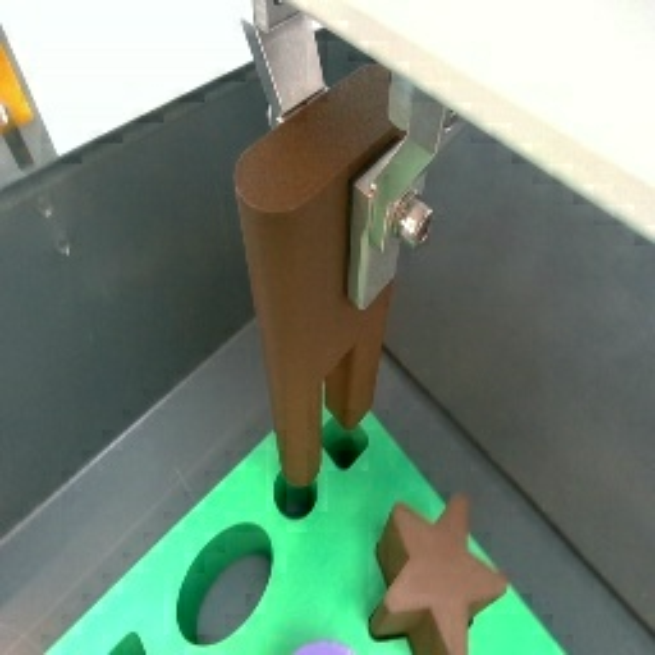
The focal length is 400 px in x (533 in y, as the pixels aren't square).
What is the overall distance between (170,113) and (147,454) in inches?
7.19

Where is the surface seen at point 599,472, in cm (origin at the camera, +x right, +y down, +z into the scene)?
(18.6, 7.2, 26.3)

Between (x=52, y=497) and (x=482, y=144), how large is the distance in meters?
0.370

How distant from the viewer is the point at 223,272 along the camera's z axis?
0.324 meters

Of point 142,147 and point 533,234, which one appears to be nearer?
point 142,147

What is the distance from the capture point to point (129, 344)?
0.942 feet

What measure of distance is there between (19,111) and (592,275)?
1.223 feet

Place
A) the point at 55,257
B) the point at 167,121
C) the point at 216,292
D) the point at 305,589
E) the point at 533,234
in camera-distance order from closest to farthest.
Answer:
the point at 305,589 → the point at 55,257 → the point at 167,121 → the point at 533,234 → the point at 216,292

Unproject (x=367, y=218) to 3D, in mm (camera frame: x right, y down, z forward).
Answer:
(14, -24, 118)

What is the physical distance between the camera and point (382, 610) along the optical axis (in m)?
0.175

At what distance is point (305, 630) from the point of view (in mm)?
204

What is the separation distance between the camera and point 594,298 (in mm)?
265

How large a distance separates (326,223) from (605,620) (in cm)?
28.3

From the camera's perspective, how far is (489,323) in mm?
301

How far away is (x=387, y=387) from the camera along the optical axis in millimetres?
333

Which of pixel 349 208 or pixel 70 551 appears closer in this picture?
pixel 349 208

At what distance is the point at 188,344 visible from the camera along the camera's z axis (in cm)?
32.1

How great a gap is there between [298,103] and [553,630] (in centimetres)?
28.2

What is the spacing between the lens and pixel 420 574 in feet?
0.563

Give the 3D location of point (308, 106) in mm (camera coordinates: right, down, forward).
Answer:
(-4, -53, 127)

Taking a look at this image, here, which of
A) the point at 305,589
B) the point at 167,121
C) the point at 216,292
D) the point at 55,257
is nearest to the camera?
the point at 305,589

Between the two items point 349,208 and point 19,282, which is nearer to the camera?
point 349,208

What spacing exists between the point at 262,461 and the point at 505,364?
0.605 feet
